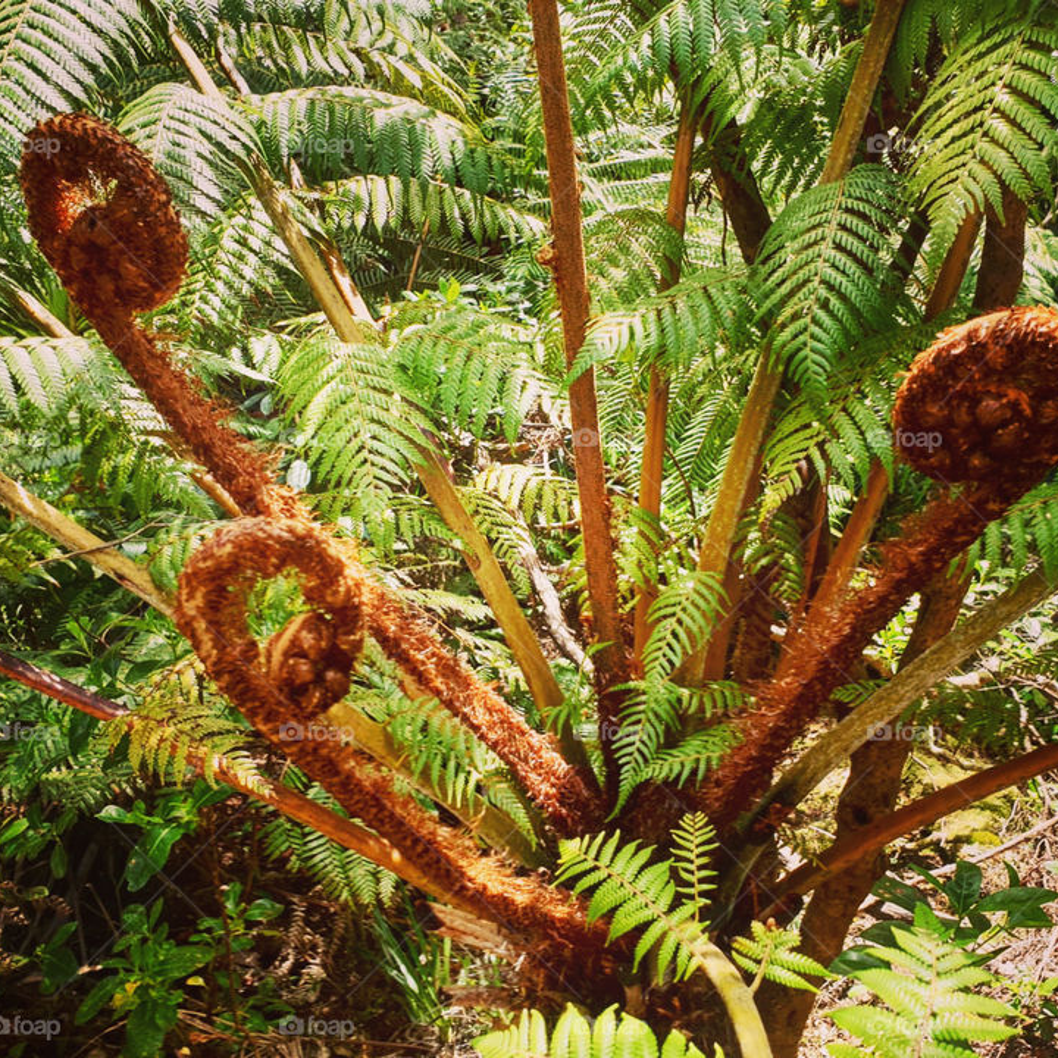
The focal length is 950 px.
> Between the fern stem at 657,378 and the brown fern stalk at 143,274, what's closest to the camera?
the brown fern stalk
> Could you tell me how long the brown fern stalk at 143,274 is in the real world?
75.3 cm
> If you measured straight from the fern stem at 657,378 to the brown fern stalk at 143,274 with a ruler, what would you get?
57.7 cm
